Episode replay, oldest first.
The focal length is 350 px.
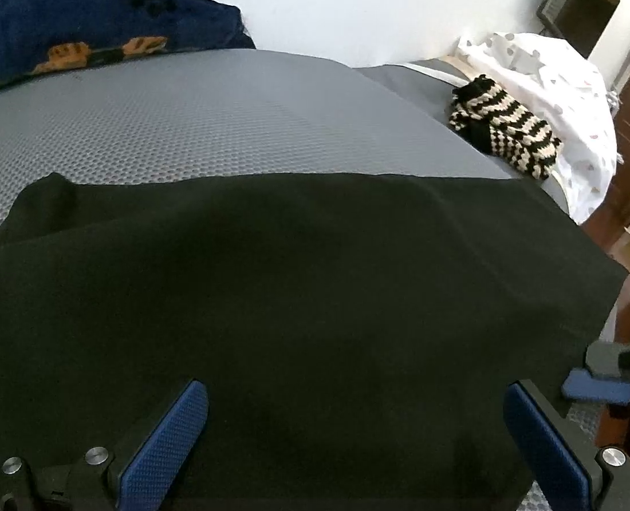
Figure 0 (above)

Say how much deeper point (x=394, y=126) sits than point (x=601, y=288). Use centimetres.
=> About 12.7 centimetres.
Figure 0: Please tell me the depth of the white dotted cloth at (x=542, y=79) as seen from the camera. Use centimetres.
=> About 79.5 centimetres.
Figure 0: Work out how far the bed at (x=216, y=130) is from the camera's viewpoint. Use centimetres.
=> About 25.3 centimetres.
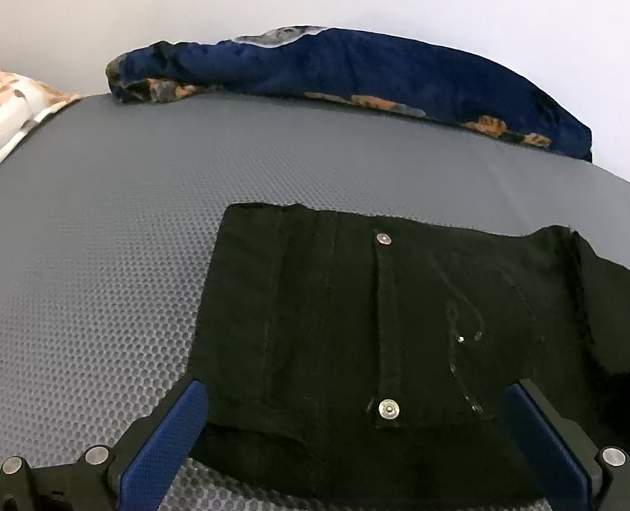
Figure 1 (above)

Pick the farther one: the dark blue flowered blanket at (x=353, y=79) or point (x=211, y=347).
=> The dark blue flowered blanket at (x=353, y=79).
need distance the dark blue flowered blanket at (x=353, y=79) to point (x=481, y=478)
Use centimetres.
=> About 47.0 centimetres.
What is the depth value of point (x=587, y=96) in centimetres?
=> About 48.4 centimetres.
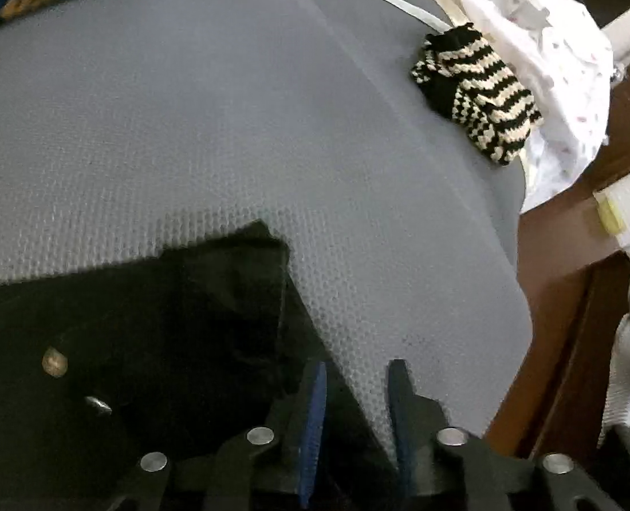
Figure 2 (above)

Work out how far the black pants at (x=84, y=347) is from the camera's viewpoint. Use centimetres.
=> About 13.5 centimetres.
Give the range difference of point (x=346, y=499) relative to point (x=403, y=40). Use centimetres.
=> About -41.1 centimetres.
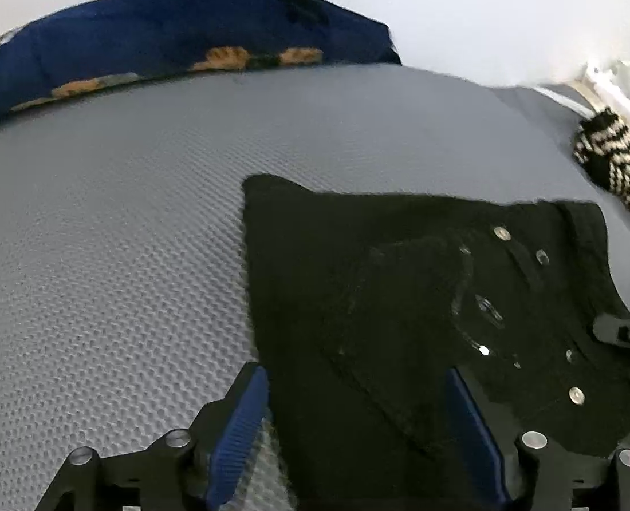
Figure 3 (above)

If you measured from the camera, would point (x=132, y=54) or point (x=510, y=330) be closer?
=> Point (x=510, y=330).
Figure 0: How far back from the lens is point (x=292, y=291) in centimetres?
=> About 15.0 centimetres.
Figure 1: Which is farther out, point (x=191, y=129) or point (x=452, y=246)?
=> Point (x=191, y=129).
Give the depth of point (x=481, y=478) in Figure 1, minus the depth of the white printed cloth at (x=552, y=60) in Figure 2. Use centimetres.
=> -50.5 centimetres.
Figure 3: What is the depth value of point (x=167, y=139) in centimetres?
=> About 28.3 centimetres.
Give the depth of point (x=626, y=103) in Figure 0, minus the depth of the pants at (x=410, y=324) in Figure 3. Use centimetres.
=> 217.9 centimetres.
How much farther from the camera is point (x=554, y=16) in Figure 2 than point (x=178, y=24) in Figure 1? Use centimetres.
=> 13.6 centimetres.
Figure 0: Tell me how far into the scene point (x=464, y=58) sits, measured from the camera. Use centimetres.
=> About 78.7 centimetres.
